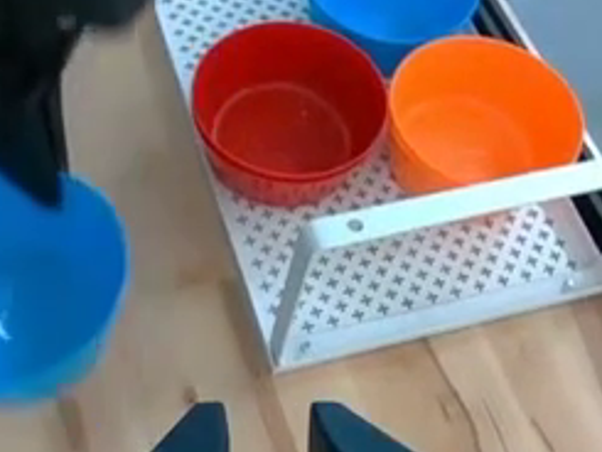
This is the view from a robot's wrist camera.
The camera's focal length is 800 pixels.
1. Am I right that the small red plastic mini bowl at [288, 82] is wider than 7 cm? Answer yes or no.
Yes.
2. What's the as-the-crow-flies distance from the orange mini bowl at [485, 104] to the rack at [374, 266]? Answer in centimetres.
Roughly 14.2 cm.
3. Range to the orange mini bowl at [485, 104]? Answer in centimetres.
Roughly 52.9 cm.
